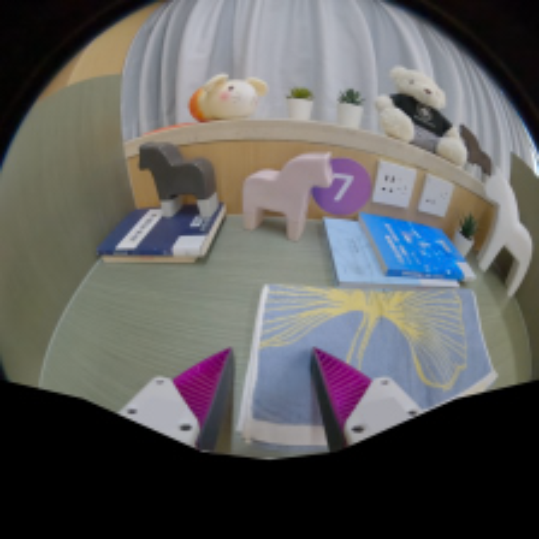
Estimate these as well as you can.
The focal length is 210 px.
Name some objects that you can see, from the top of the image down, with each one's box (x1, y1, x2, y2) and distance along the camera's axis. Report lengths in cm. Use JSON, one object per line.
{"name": "white teddy bear", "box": [190, 75, 267, 123], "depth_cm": 29.5}
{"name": "small potted plant", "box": [286, 87, 313, 120], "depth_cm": 35.3}
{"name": "small potted plant", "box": [337, 89, 363, 128], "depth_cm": 32.3}
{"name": "dark gray toy horse", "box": [140, 142, 219, 217], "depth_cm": 30.0}
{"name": "pink toy horse", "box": [243, 152, 332, 241], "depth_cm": 30.2}
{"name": "white power outlet", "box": [373, 161, 416, 207], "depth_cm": 32.4}
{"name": "white power outlet", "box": [419, 173, 455, 217], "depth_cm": 31.5}
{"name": "blue book", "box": [96, 205, 226, 262], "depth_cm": 32.1}
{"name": "blue book", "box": [359, 212, 474, 282], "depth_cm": 30.5}
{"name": "light blue book", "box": [322, 217, 460, 289], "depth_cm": 28.9}
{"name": "blue cloth", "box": [253, 284, 496, 426], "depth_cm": 18.7}

